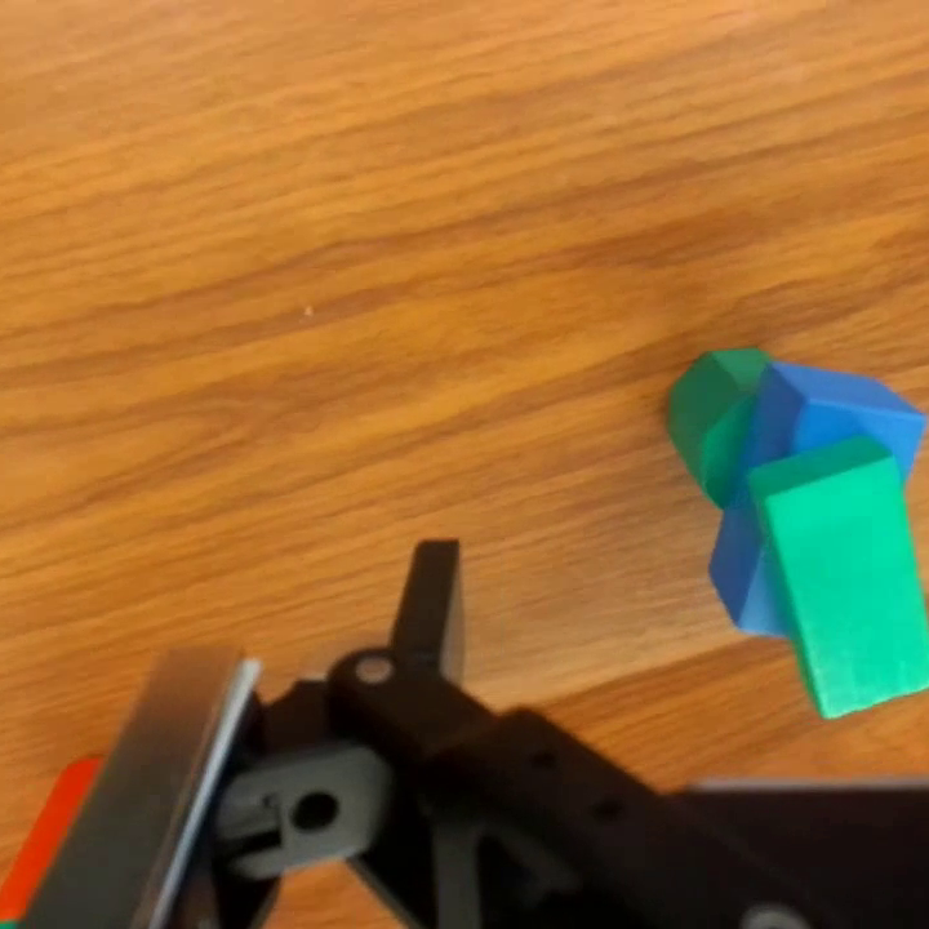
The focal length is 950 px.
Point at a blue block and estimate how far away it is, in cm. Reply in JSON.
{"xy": [823, 408], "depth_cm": 20.7}
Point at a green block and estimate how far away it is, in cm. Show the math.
Pixel: (829, 498)
Edges: (817, 449), (880, 703)
Size in pixels = sqrt((880 - 817)**2 + (703 - 449)**2) = 262 px
Physical size ~ 6.0 cm
Depth = focal length * physical size / size in pixels = 950 * 6.0 / 262 = 21.8 cm
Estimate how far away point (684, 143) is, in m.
0.245
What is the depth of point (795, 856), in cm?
8.6
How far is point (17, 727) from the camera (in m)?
0.296
